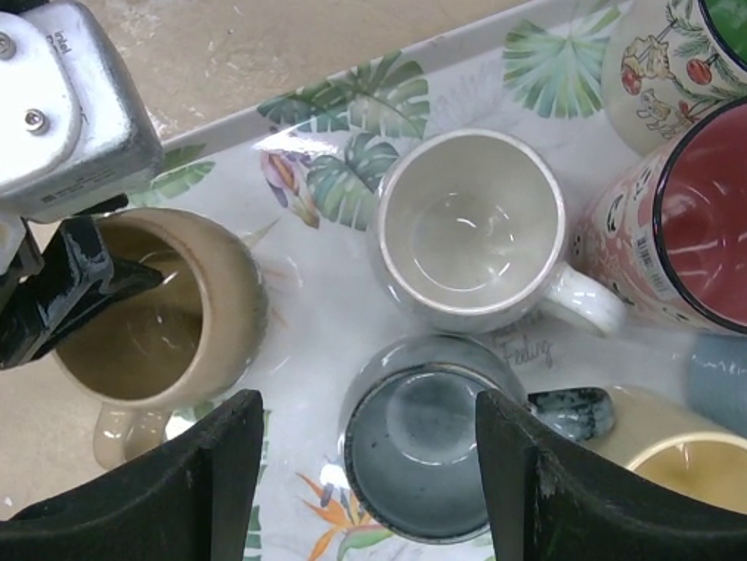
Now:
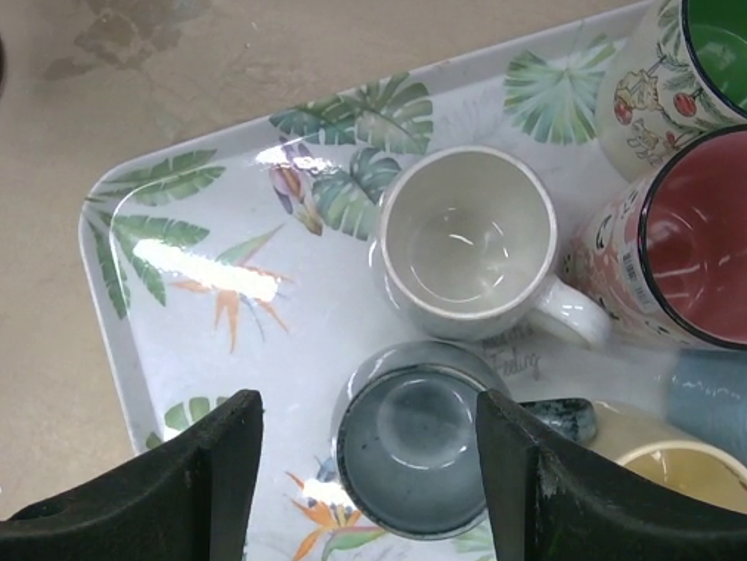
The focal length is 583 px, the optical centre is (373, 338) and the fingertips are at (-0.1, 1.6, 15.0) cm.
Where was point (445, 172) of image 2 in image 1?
[444, 157]
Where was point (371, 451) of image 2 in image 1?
[381, 449]
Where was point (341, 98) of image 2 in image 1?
[331, 82]
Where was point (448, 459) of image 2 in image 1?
[461, 454]
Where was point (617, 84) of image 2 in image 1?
[624, 52]
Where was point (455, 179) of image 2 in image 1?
[454, 164]
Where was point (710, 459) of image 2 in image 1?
[736, 450]
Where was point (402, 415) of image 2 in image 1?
[411, 410]
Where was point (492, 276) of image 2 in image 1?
[498, 262]
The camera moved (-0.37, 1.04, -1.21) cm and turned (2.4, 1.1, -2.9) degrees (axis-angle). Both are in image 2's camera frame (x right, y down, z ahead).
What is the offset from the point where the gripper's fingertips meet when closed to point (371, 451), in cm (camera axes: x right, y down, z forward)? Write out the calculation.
Same point in image 1: (381, 449)
Lens distortion: small
Without the rotation = (381, 449) rotated by (-2.4, -1.1, 2.9) degrees = (364, 474)
Parallax in y = 474 - 451 = 23 px
Pixels from centre = 474 - 338 = 136 px
Depth = (focal length * move down - pixels from centre * move ahead) / parallax = (583 * 1.04 - 136 * (-1.21)) / 23 = (606.32 - (-164.56)) / 23 = 770.88 / 23 = 33.5 cm
Right of the camera = (x - centre x) * depth / focal length = (371 - 373) * 33.5 / 583 = -0.1 cm
Down from the camera = (y - centre y) * depth / focal length = (451 - 338) * 33.5 / 583 = 6.5 cm
Offset = (right, down, depth) - fingertips = (-0.1, 6.5, 33.5) - (-0.1, 1.6, 15.0) = (0.0, 4.9, 18.5) cm
Between the fingers? no
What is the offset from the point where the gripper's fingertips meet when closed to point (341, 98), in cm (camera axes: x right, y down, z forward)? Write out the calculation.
Same point in image 1: (331, 82)
Lens distortion: small
Without the rotation = (331, 82) rotated by (-2.4, -1.1, 2.9) degrees = (333, 108)
Parallax in y = 108 - 98 = 10 px
Pixels from centre = 108 - 338 = -230 px
Depth = (focal length * move down - pixels from centre * move ahead) / parallax = (583 * 1.04 - (-230) * (-1.21)) / 10 = (606.32 - 278.3) / 10 = 328.02 / 10 = 32.8 cm
Right of the camera = (x - centre x) * depth / focal length = (341 - 373) * 32.8 / 583 = -1.8 cm
Down from the camera = (y - centre y) * depth / focal length = (98 - 338) * 32.8 / 583 = -13.5 cm
Offset = (right, down, depth) - fingertips = (-1.8, -13.5, 32.8) - (-0.1, 1.6, 15.0) = (-1.7, -15.1, 17.8) cm
Between the fingers? no
